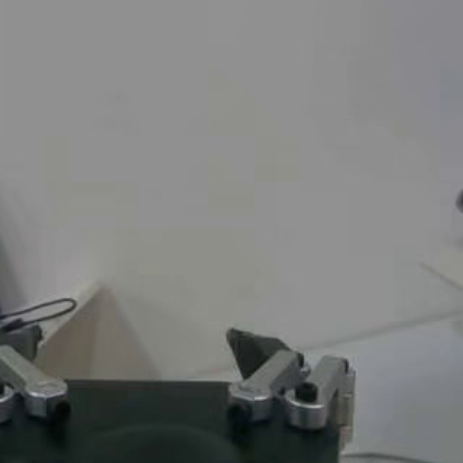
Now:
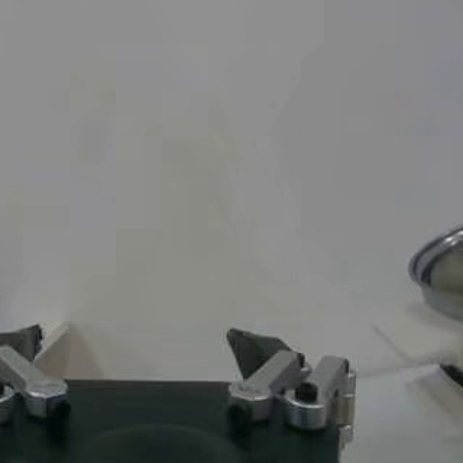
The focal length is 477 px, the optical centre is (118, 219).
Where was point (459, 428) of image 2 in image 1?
out of view
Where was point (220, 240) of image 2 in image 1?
[251, 195]
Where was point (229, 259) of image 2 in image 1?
[260, 213]
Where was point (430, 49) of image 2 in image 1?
out of view
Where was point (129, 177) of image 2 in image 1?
[156, 134]
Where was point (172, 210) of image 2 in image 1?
[201, 166]
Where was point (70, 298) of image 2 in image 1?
[100, 259]
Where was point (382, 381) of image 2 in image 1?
[421, 331]
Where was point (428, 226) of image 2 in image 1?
out of view
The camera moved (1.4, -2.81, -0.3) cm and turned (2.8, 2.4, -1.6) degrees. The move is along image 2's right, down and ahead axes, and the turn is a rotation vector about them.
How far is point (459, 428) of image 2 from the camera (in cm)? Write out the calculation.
Same point in image 1: out of view, so can't triangulate
Depth by eye ≈ 32.6 cm
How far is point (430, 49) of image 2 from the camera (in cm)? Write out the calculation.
Same point in image 1: out of view, so can't triangulate
Depth by eye ≈ 60.7 cm
